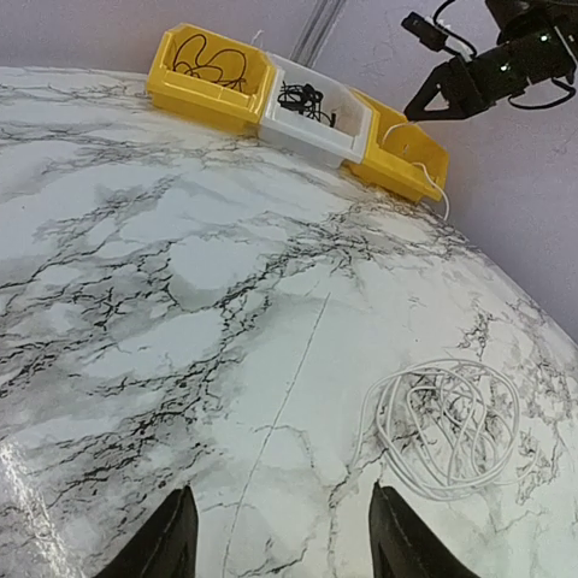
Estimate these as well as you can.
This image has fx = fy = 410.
Considering only down and up in the image, which one brings the gripper closer to the yellow plastic bin at (184, 87)?
up
Which vertical direction, in this photo, should the gripper move to put distance between itself and the white bin at (298, 133)?
down
To reach the white bin at (298, 133), which way would the yellow plastic bin at (184, 87) need to slide across the image, right or left?
right
If the gripper moves 20 centimeters straight forward, do its fingertips undershoot the position level with the white bin at (298, 133)? (Y/N)
Y
